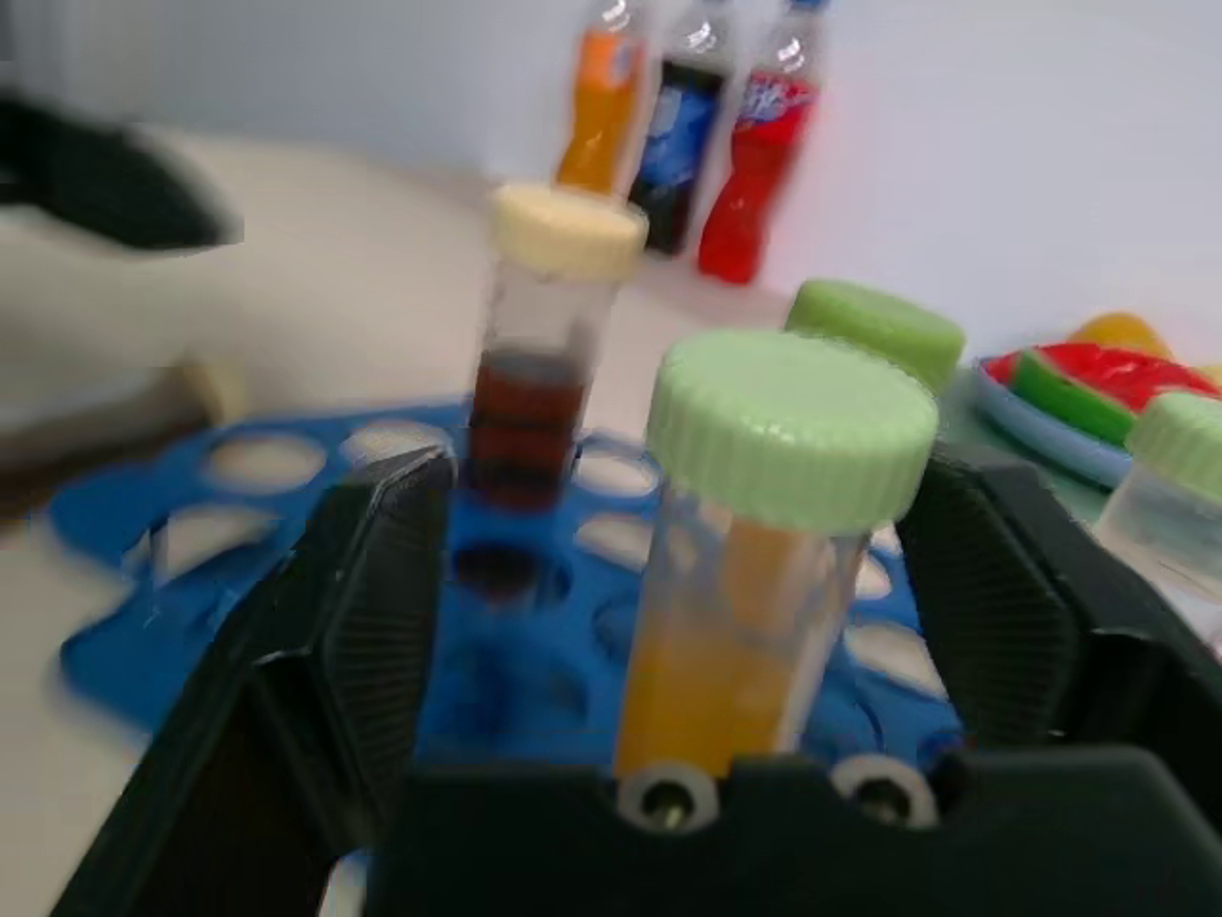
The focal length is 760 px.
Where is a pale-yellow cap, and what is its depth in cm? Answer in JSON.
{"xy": [566, 234], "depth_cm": 15.0}
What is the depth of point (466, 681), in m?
0.14
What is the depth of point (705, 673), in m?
0.10
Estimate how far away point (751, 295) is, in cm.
65.7
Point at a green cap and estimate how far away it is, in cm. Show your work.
Position in the image: (795, 430)
Edge pixels: (651, 406), (927, 455)
Size in the image = √((927 − 651)² + (455 − 406)²) = 280 px
True size ≈ 3.1 cm
Depth = focal length × true size ÷ size in the image = 760 × 3.1 ÷ 280 = 8.4 cm
